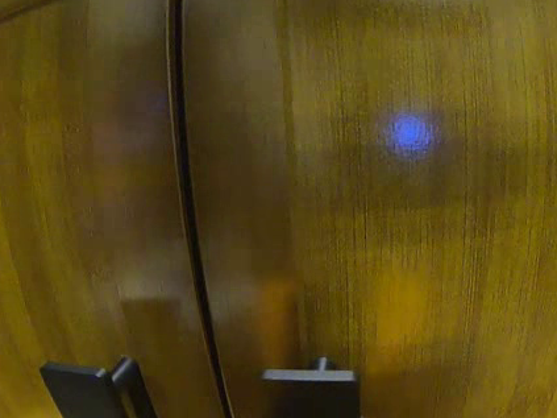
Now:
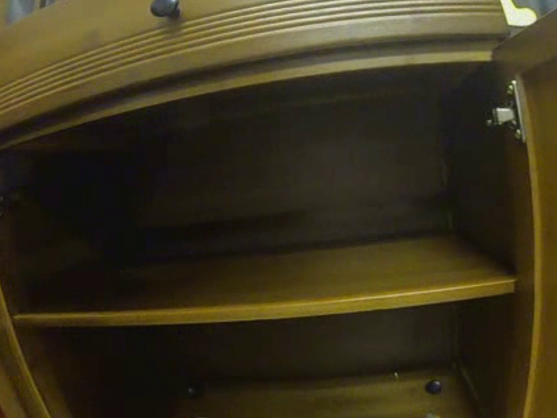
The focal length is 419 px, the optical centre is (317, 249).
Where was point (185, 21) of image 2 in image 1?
moved
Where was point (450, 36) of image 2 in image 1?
moved
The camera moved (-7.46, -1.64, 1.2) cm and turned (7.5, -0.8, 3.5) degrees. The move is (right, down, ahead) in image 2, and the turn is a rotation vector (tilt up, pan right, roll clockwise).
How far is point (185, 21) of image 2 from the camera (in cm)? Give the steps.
In image 1: it moved, so can't triangulate
Estimated depth ≈ 15.3 cm
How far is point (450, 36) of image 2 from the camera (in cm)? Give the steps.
In image 1: it moved, so can't triangulate
Estimated depth ≈ 14.5 cm
